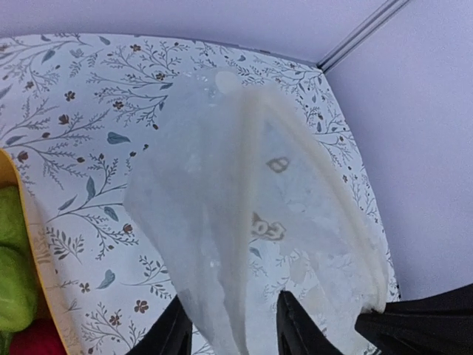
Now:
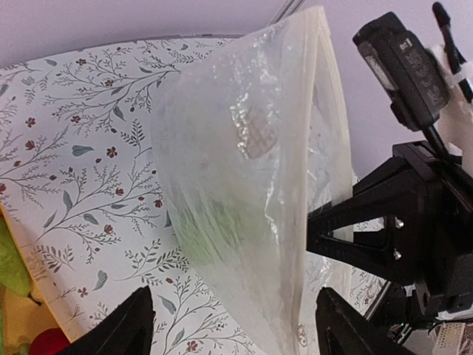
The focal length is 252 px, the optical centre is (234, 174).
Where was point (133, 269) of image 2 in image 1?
[144, 276]
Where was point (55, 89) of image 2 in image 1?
[102, 69]
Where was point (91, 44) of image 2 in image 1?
[148, 32]
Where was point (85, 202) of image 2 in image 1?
[109, 194]
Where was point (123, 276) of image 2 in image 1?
[131, 281]
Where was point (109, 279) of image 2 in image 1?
[116, 280]
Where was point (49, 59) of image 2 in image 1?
[103, 37]
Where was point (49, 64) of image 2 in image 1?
[102, 42]
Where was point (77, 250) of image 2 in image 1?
[89, 242]
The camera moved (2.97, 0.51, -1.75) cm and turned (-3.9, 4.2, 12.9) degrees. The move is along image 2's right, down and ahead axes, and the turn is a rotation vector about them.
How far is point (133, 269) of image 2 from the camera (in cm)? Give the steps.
Same point in image 1: (144, 276)
Lens distortion: too large to triangulate
Depth by eye ≈ 28.4 cm
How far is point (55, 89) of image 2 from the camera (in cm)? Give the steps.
Same point in image 1: (102, 69)
Lens distortion: too large to triangulate
Depth by eye ≈ 31.9 cm
